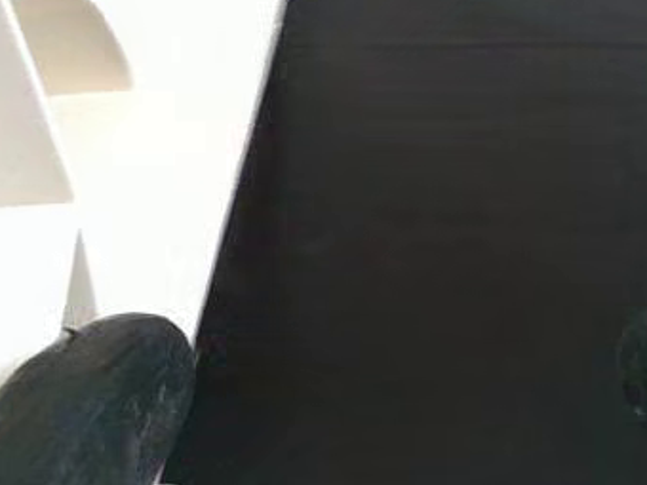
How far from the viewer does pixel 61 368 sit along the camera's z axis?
0.07 meters

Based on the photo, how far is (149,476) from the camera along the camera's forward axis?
8.5 centimetres

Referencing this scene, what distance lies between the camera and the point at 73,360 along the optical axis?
7.7cm

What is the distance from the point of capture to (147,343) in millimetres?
86

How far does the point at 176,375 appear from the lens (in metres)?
0.09

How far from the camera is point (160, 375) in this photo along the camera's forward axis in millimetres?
87

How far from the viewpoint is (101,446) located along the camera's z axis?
74 millimetres
